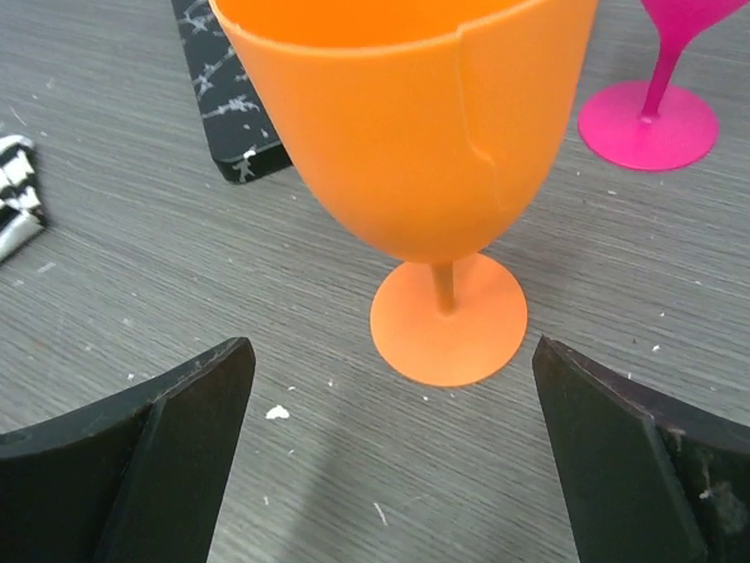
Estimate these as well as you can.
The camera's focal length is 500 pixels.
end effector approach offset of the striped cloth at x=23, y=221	14 cm.
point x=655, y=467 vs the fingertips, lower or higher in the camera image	Lower.
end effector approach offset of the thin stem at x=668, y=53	16 cm.
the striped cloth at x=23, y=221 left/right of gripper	Left.
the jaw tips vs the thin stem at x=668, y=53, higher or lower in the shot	Lower.
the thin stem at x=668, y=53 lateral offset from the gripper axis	Right: 13 cm.
